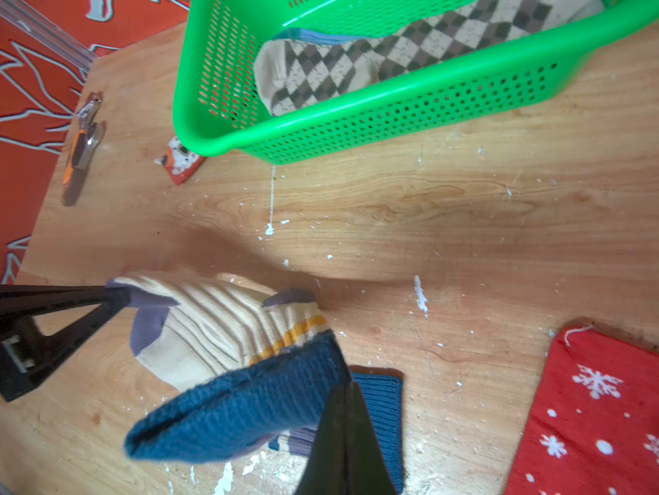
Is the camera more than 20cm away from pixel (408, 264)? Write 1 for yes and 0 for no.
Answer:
1
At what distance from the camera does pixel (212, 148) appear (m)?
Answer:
About 0.232m.
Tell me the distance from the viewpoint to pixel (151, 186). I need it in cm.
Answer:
That's 42.7cm.
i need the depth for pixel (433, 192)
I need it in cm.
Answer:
Somewhere near 24.1cm.
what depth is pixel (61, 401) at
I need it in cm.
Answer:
I'd say 39.5cm.
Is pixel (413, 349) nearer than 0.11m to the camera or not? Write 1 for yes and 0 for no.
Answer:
0
